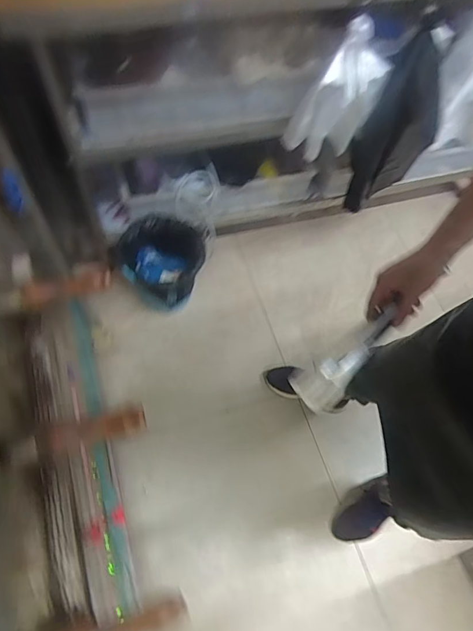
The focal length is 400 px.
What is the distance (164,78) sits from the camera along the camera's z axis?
84.7 cm

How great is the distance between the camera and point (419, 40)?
84.5 centimetres

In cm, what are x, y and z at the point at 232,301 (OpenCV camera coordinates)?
(-1.4, -4.3, 128.0)

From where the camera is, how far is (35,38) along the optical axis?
73.9cm

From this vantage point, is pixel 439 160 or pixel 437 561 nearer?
pixel 437 561

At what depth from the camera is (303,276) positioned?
1.37 meters

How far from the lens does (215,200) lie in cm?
116.6

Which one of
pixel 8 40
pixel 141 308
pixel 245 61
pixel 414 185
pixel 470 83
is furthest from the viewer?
pixel 414 185

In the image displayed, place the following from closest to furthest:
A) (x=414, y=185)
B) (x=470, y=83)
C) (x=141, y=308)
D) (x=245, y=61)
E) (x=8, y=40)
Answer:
(x=8, y=40)
(x=245, y=61)
(x=470, y=83)
(x=141, y=308)
(x=414, y=185)

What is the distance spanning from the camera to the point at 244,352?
3.947ft

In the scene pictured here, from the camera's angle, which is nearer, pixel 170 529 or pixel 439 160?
pixel 170 529

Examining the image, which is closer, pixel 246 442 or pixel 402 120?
pixel 402 120

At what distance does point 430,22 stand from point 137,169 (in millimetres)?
733

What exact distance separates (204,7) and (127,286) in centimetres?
69.8

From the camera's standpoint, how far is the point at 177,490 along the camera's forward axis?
104.0 centimetres

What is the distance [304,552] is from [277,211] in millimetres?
982

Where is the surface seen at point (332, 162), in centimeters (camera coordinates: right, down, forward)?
(27.8, -44.5, 120.5)

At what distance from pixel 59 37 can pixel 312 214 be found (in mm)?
939

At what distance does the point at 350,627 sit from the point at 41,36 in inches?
57.23

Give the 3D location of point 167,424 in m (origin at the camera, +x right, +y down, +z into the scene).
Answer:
(-0.196, 0.307, 1.098)

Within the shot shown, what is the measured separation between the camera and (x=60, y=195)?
1037 mm

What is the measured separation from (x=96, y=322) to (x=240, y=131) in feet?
2.11

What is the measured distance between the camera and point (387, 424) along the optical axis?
74.7cm
